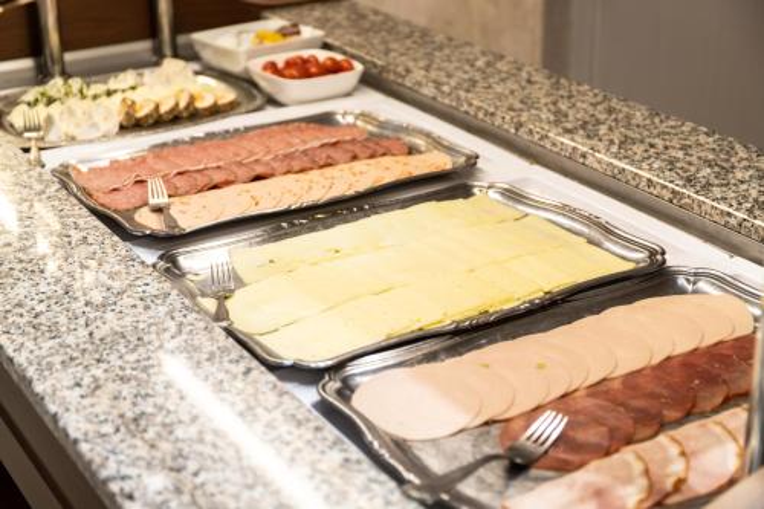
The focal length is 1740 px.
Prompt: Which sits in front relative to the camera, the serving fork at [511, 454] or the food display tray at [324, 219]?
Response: serving fork

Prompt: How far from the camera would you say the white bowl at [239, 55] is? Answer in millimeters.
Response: 2552

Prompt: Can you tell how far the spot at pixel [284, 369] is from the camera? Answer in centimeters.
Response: 172.4

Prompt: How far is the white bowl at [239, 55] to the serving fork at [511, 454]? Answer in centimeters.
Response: 116.1

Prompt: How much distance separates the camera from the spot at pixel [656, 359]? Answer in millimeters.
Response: 1701

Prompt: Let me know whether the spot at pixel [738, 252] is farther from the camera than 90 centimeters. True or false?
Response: True.

